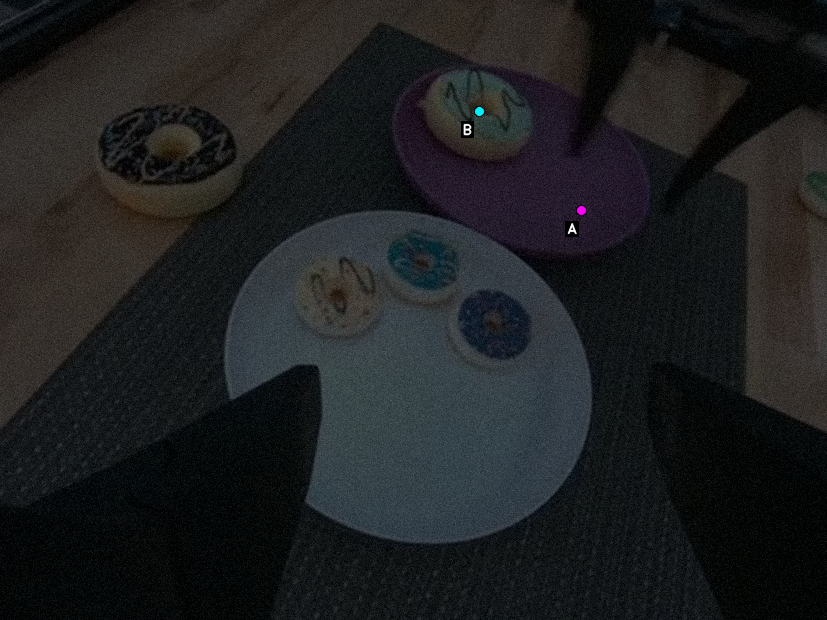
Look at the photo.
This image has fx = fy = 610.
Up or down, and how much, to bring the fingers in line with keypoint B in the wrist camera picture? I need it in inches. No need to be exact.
1 in up.
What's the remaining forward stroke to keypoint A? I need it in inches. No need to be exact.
About 14 in.
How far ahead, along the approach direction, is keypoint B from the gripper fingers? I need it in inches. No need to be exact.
About 14 in.
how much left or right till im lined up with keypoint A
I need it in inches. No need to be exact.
4 in right.
